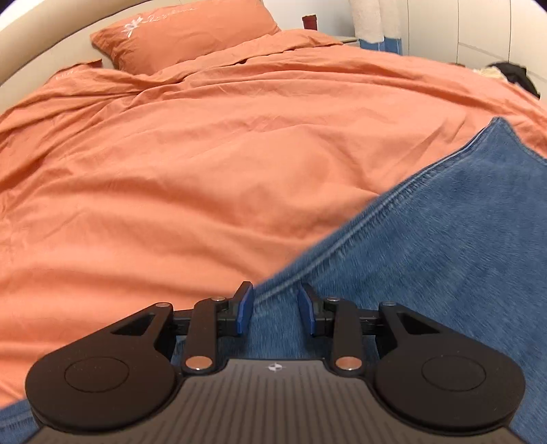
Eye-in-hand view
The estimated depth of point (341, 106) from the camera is 10 inches.
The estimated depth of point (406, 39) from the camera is 53 inches.
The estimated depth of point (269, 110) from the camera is 11 inches.
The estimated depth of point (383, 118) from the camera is 9 inches.
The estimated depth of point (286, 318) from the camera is 5 inches.
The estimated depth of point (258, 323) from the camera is 5 inches.
